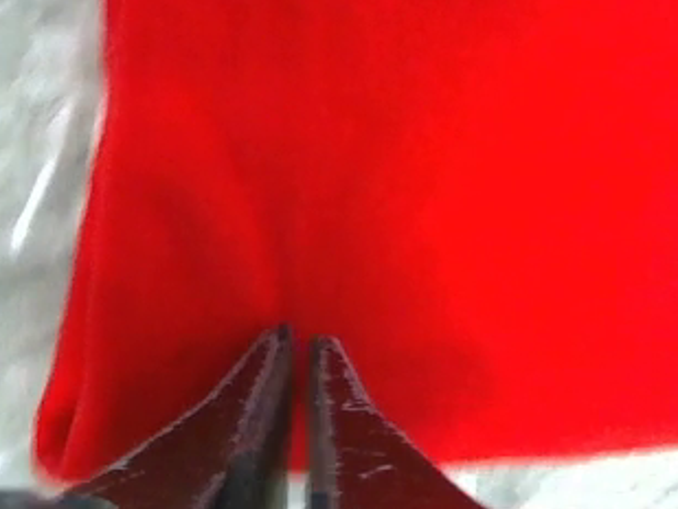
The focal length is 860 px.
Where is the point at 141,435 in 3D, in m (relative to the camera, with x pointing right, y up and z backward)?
(-0.034, -0.031, -0.146)

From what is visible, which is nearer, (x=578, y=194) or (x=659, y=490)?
(x=578, y=194)

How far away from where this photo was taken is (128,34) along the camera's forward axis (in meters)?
0.12

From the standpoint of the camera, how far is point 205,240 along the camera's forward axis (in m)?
0.14

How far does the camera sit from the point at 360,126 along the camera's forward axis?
146mm

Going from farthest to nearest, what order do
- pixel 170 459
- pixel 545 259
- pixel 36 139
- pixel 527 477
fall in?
pixel 527 477 → pixel 545 259 → pixel 36 139 → pixel 170 459

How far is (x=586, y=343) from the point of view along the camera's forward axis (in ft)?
0.62

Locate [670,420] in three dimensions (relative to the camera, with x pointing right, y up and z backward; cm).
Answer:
(8.0, -4.0, -20.6)

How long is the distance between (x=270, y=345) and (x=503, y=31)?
0.226ft

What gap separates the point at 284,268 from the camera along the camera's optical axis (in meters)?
0.15

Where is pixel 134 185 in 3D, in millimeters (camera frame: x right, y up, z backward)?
(-31, 11, -132)

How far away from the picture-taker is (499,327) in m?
0.18

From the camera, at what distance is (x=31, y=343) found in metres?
0.14

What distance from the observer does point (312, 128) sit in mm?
142

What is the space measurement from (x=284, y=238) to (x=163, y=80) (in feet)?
0.11

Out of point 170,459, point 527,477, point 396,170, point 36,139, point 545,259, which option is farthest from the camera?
point 527,477

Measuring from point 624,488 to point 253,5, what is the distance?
15.8cm

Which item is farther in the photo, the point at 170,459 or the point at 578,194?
the point at 578,194

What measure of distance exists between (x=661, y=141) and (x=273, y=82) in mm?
86

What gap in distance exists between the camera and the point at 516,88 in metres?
0.16

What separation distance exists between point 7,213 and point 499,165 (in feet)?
0.29

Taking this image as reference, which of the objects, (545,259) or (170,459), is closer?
(170,459)

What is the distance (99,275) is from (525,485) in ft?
0.39
